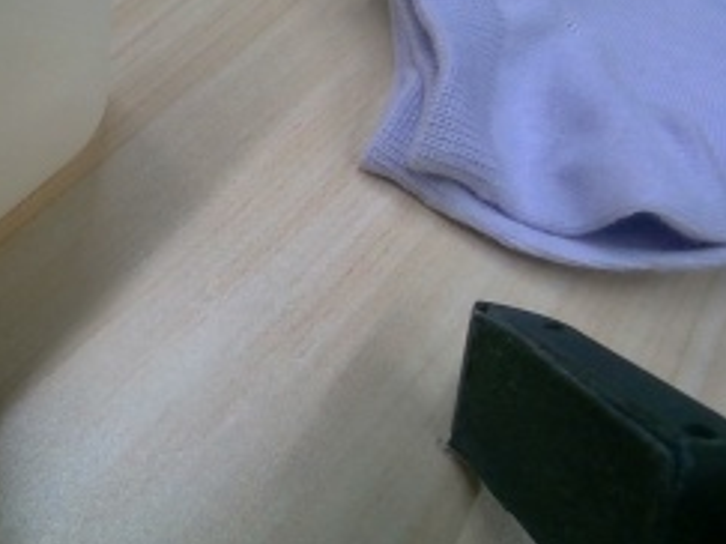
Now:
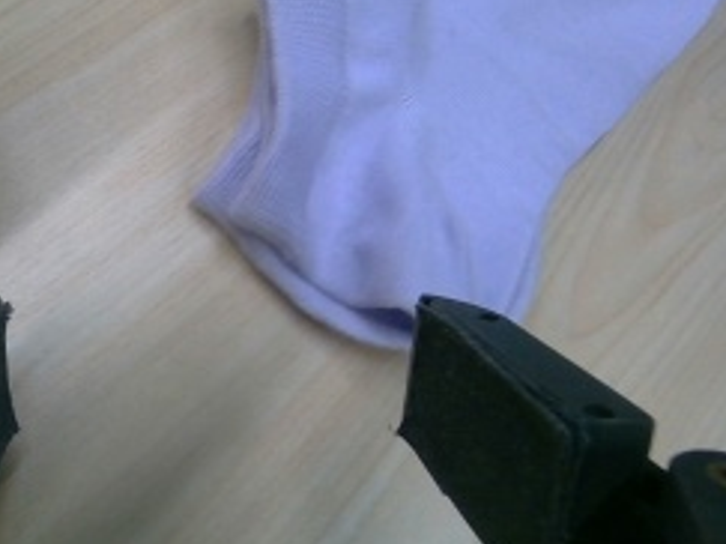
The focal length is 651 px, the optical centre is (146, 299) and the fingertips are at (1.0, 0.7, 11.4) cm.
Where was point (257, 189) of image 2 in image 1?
[436, 123]
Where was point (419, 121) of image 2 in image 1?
[592, 40]
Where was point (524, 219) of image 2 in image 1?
out of view
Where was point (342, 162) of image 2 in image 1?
[516, 97]
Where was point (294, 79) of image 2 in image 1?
[444, 17]
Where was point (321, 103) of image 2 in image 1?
[480, 35]
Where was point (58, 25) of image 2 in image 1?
[189, 38]
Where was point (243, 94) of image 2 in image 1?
[386, 63]
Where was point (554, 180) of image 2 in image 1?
out of view
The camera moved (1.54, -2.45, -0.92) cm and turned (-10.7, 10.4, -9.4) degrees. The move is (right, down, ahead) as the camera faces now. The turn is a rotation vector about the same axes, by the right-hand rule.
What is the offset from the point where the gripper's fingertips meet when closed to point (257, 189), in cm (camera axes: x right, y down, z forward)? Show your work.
Same point in image 1: (436, 123)
Lens distortion: small
Without the rotation = (436, 123) rotated by (10.7, -10.4, 9.4) degrees = (351, 43)
Shift in y = 43 - 189 = -146 px
Pixels from centre = 43 - 299 = -256 px
Depth = (focal length × move down - pixels from centre × move ahead) / shift = (651 × (-2.45) - (-256) × (-0.92)) / (-146) = (-1594.95 - 235.52) / (-146) = -1830.47 / (-146) = 12.5 cm
Right of the camera = (x - centre x) × depth / focal length = (257 - 146) × 12.5 / 651 = 2.1 cm
Down from the camera = (y - centre y) × depth / focal length = (189 - 299) × 12.5 / 651 = -2.1 cm
From the fingertips = (right, down, depth) - fingertips = (2.1, -2.1, 12.5) - (1.0, 0.7, 11.4) = (1.1, -2.8, 1.1) cm
Would the fingertips close on that exact spot? no
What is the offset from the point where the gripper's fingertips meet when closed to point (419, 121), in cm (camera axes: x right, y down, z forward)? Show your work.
Same point in image 1: (592, 40)
Lens distortion: small
Without the rotation = (592, 40) rotated by (10.7, -10.4, 9.4) degrees = (507, -7)
Shift in y = -7 - 121 = -128 px
Pixels from centre = -7 - 299 = -306 px
Depth = (focal length × move down - pixels from centre × move ahead) / shift = (651 × (-2.45) - (-306) × (-0.92)) / (-128) = (-1594.95 - 281.52) / (-128) = -1876.47 / (-128) = 14.7 cm
Right of the camera = (x - centre x) × depth / focal length = (419 - 146) × 14.7 / 651 = 6.2 cm
Down from the camera = (y - centre y) × depth / focal length = (121 - 299) × 14.7 / 651 = -4.0 cm
From the fingertips = (right, down, depth) - fingertips = (6.2, -4.0, 14.7) - (1.0, 0.7, 11.4) = (5.2, -4.7, 3.3) cm
Would the fingertips close on that exact spot? no
